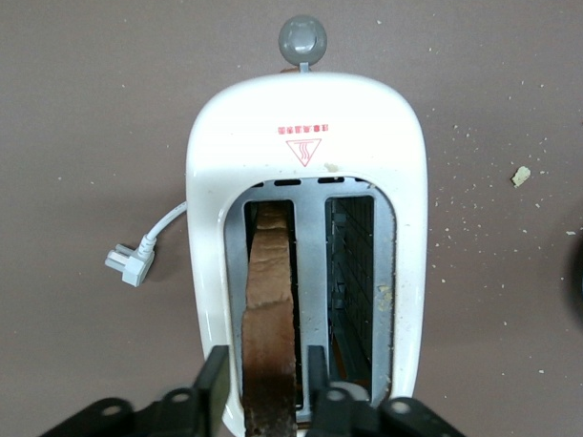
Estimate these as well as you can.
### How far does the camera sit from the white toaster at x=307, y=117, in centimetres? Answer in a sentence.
The estimated depth of the white toaster at x=307, y=117 from the camera is 17.4 cm.

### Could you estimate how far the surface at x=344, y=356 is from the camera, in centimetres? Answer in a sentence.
Along the camera's viewing axis, the surface at x=344, y=356 is 23.6 cm out.

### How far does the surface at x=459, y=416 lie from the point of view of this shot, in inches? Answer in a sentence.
From the viewpoint of this photo, the surface at x=459, y=416 is 16.4 in away.

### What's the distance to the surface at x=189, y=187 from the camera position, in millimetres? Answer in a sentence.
The camera is separated from the surface at x=189, y=187 by 183 mm.

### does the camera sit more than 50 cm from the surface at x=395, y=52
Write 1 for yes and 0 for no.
0

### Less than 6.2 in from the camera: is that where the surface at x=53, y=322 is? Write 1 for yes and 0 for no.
0

